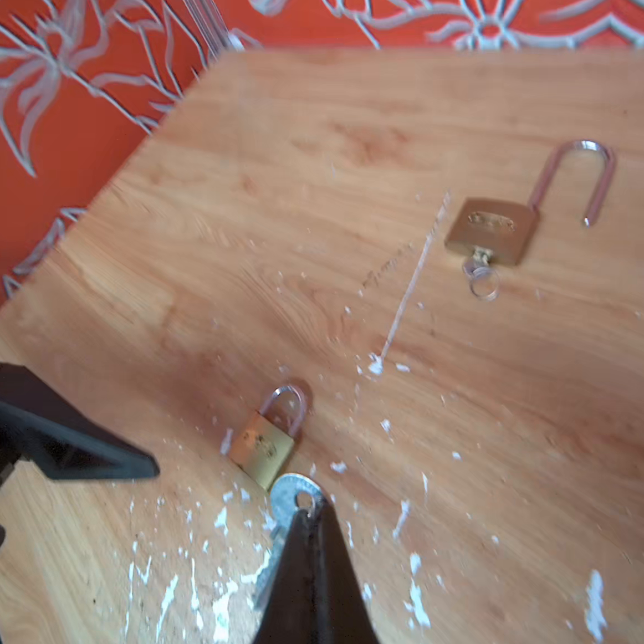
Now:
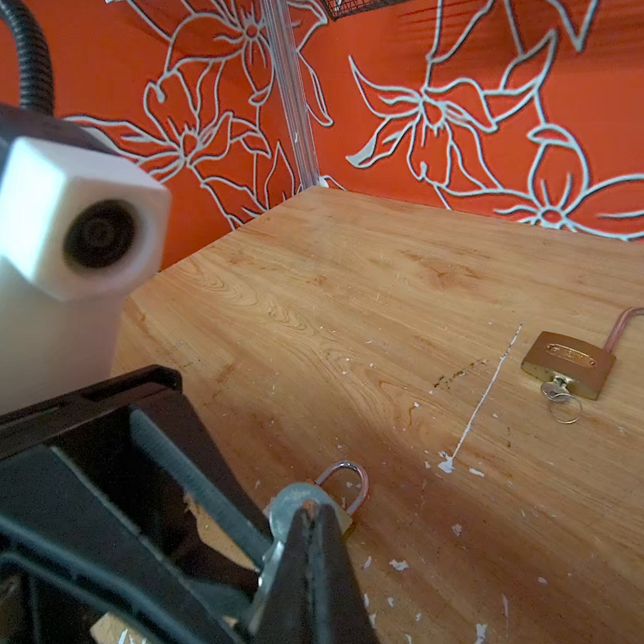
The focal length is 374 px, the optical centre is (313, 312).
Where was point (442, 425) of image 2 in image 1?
[371, 326]
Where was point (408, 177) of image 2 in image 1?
[323, 13]
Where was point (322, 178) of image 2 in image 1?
[231, 35]
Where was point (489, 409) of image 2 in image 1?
[414, 299]
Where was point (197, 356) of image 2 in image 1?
[139, 302]
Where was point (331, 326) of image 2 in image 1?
[261, 238]
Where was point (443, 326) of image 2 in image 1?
[371, 212]
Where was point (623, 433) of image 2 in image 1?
[539, 296]
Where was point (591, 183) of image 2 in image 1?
out of view
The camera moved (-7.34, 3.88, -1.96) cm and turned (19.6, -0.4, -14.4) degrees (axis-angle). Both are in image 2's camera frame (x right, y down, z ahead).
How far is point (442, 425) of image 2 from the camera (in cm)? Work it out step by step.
Same point in image 1: (371, 326)
Lens distortion: small, but non-square pixels can throw off triangulation
Estimated depth ≈ 31.1 cm
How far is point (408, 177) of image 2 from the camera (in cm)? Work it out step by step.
Same point in image 1: (323, 13)
Lens distortion: small, but non-square pixels can throw off triangulation
Estimated depth ≈ 67.0 cm
